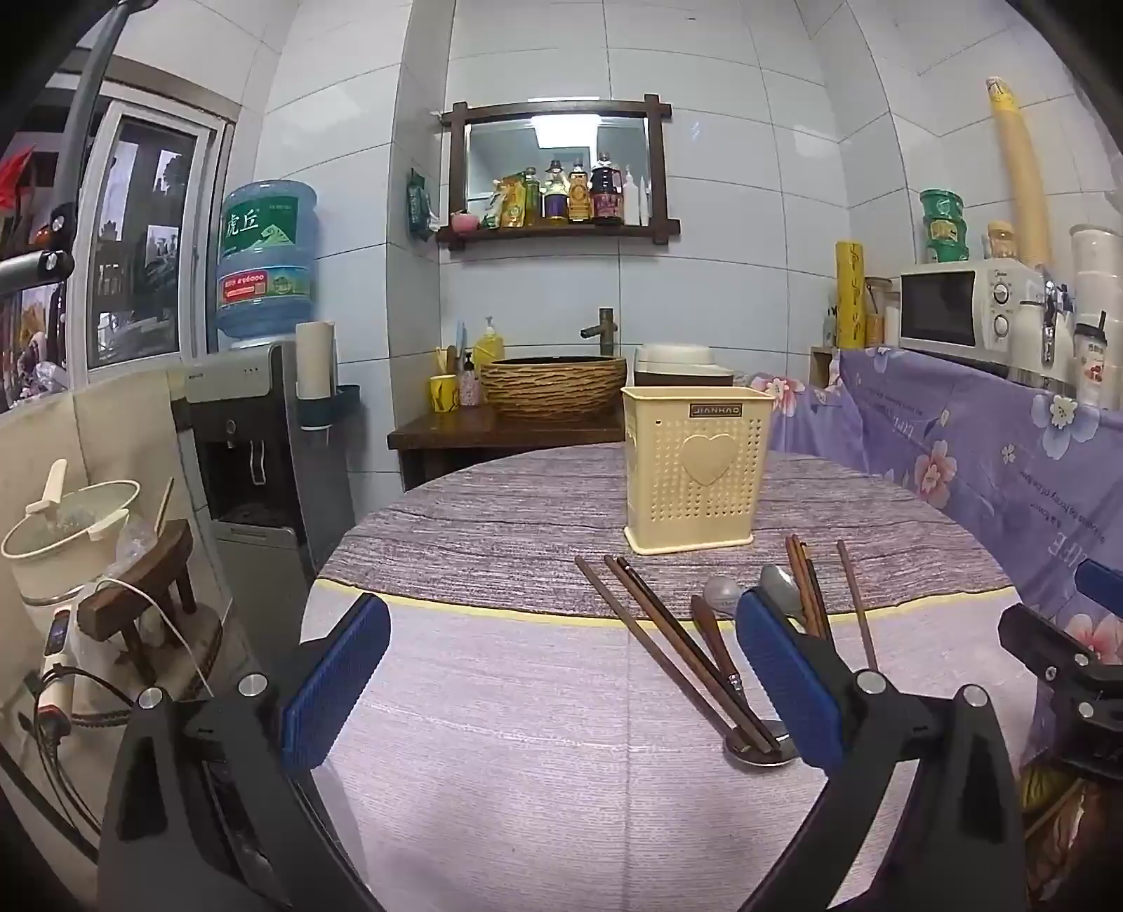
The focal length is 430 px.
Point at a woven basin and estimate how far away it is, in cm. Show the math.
Pixel: (524, 387)
Edges: (553, 357), (554, 418)
Span in pixels = √((554 - 553)² + (418 - 357)²) = 61 px
Real span ≈ 14.4 cm
Distance from the camera = focal length · real span / span in pixels = 430 · 14.4 / 61 = 101.5 cm
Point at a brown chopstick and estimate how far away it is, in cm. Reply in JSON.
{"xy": [848, 565], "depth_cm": 35.4}
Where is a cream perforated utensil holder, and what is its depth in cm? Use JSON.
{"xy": [695, 445], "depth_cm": 38.2}
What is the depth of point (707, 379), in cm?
89.1
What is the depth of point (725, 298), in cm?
129.1
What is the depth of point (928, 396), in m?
0.722
